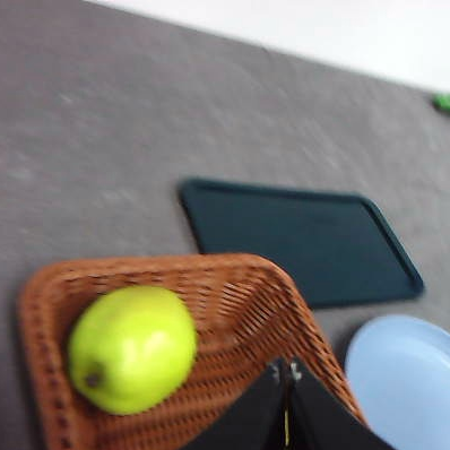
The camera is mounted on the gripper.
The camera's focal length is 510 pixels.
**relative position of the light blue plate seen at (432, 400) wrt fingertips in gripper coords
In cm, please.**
right: 13.9 centimeters, down: 21.6 centimeters, forward: 30.3 centimeters

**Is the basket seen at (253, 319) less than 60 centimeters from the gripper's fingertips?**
yes

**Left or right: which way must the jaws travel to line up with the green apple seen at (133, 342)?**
left

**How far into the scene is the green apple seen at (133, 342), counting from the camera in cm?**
28.7 centimeters

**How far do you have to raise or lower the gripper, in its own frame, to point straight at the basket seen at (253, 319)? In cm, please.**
down: 10.8 centimeters

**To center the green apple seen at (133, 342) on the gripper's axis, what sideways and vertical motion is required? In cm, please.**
left: 8.5 centimeters, down: 6.5 centimeters

